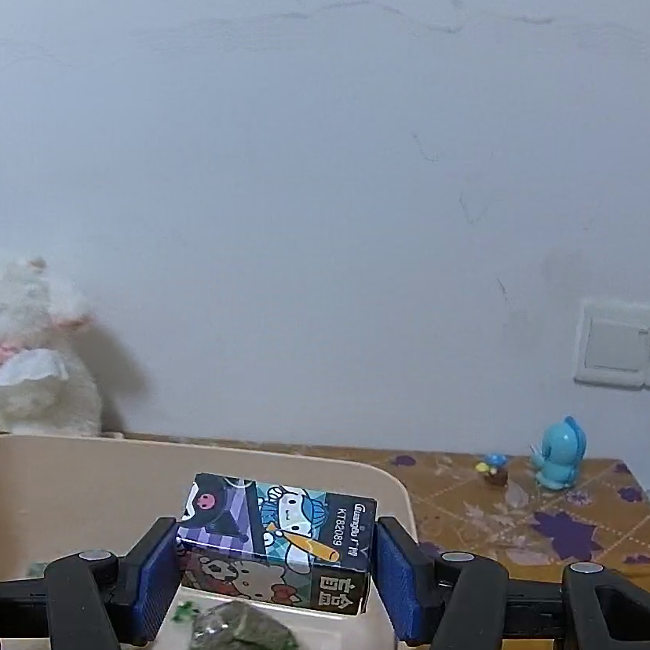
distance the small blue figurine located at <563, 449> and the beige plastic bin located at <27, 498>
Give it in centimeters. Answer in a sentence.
The straight-line distance between the small blue figurine located at <563, 449> and the beige plastic bin located at <27, 498> is 48.3 centimeters.

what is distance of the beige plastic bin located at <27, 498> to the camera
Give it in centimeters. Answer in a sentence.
The camera is separated from the beige plastic bin located at <27, 498> by 40.4 centimeters.

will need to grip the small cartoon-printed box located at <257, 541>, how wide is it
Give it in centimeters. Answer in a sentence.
For the small cartoon-printed box located at <257, 541>, the width is 2.8 centimeters.

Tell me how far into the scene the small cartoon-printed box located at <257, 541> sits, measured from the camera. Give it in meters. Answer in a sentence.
The small cartoon-printed box located at <257, 541> is at a depth of 0.128 meters.

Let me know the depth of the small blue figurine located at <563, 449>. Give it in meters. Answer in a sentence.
Along the camera's viewing axis, the small blue figurine located at <563, 449> is 0.530 meters out.

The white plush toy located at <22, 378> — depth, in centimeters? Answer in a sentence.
Measured from the camera, the white plush toy located at <22, 378> is 52.6 centimeters away.

